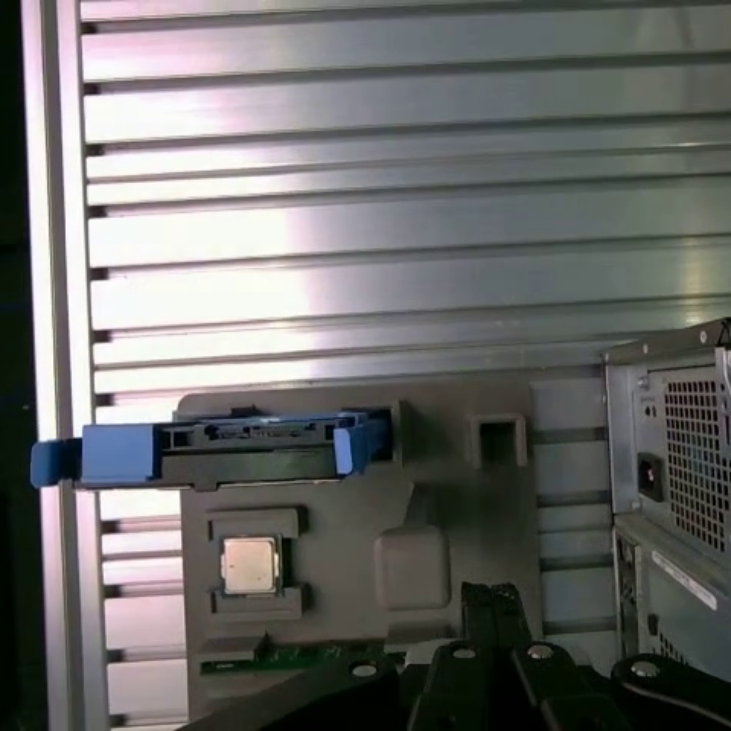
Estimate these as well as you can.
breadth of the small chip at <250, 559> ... 3.3 cm
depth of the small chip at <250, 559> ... 35.4 cm
